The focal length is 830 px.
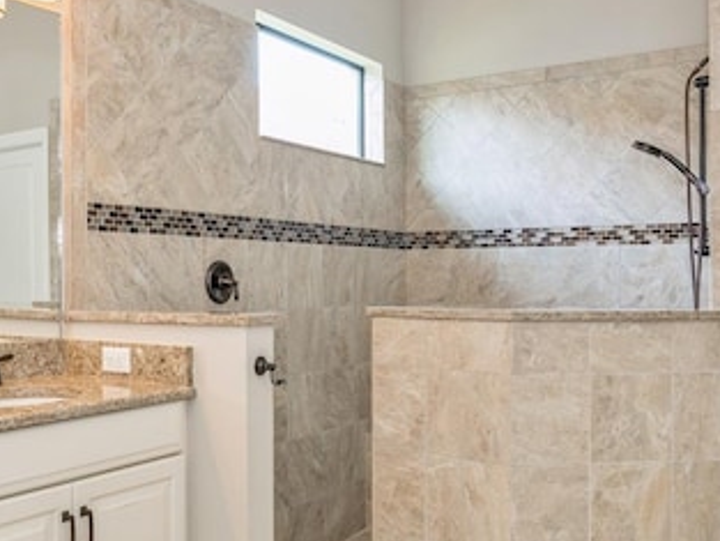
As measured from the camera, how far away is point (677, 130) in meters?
4.08

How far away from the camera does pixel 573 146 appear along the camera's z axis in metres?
4.29

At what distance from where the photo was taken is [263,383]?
90.8 inches

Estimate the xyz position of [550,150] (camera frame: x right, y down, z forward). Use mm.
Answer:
(947, -607, 4332)

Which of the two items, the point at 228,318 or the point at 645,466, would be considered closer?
the point at 228,318

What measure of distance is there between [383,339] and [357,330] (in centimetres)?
117

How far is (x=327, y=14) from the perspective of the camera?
4.05m

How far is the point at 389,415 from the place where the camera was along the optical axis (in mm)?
2990

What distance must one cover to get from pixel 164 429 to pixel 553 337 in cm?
132

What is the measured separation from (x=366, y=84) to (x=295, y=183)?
101cm

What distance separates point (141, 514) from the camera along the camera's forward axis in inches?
84.0

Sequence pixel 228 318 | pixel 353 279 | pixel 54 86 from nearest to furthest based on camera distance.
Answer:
pixel 228 318 < pixel 54 86 < pixel 353 279

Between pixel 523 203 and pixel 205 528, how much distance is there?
8.77 ft

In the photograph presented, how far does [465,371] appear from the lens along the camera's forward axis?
2.85m

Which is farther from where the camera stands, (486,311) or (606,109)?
(606,109)

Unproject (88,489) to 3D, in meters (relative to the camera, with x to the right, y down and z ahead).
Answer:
(-0.67, 0.54, 1.98)

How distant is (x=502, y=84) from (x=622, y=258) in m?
1.09

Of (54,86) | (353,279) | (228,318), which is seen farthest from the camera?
(353,279)

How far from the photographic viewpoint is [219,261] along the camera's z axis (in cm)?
329

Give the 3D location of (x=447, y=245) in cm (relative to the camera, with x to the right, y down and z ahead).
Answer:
(46, -14, 459)

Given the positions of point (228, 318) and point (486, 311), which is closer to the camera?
point (228, 318)

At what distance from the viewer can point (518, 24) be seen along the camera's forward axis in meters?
4.43

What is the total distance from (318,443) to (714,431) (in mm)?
1642
